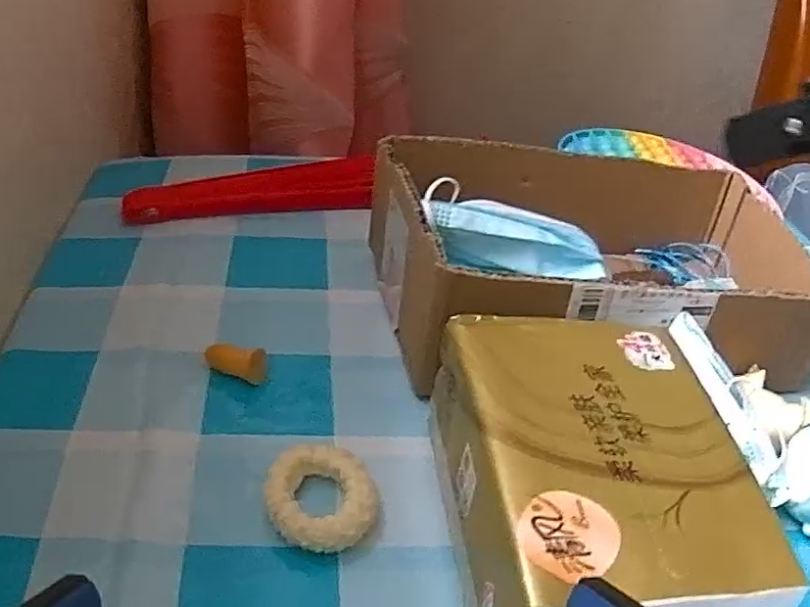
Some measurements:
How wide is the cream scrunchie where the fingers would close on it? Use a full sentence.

To grasp the cream scrunchie, the gripper must open about 4.0 cm.

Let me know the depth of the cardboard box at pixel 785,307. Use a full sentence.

The distance from the camera to the cardboard box at pixel 785,307 is 29.2 cm.

